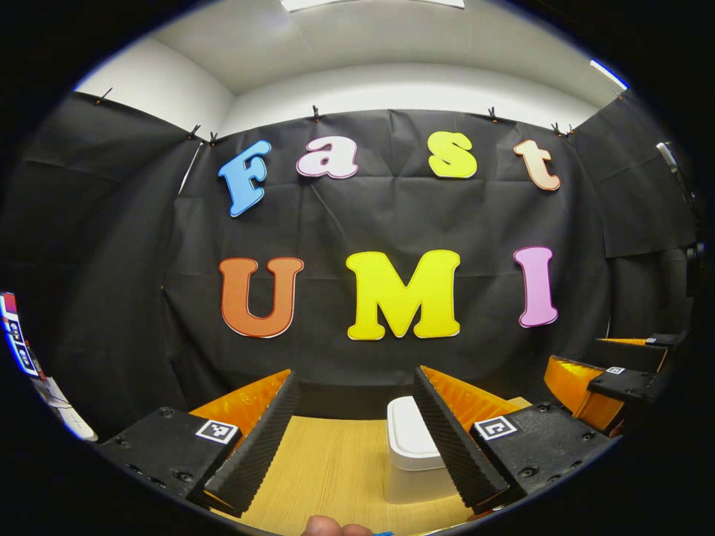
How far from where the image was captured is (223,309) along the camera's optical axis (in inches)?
24.30

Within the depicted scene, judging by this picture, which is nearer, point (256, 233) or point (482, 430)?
point (482, 430)

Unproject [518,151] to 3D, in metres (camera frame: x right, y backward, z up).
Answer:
(0.619, -0.647, 0.516)

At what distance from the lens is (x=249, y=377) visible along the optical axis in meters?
0.57

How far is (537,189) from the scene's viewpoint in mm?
602

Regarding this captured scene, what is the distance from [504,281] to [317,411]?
68.7 centimetres

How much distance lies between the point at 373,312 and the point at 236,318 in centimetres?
39.6

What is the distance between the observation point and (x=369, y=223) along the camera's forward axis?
2.175ft

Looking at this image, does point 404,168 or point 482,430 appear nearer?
point 482,430

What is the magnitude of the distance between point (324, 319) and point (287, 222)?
13.86 inches

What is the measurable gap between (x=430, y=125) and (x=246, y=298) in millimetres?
956

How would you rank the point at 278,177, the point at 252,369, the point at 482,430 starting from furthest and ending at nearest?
1. the point at 278,177
2. the point at 252,369
3. the point at 482,430

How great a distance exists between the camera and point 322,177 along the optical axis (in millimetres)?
718

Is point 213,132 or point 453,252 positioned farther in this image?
point 213,132

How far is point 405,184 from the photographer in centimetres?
69.0

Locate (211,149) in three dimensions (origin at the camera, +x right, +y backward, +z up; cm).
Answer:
(-69.4, -82.1, 63.9)

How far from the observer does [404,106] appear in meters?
0.81

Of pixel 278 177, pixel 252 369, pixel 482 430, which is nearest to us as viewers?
pixel 482 430

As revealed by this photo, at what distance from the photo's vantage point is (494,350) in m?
0.55

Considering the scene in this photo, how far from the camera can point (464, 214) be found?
2.143 feet

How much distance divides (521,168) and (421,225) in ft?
1.65

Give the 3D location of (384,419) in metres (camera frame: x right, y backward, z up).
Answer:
(0.077, -0.549, -0.499)

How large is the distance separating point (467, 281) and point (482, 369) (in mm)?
301
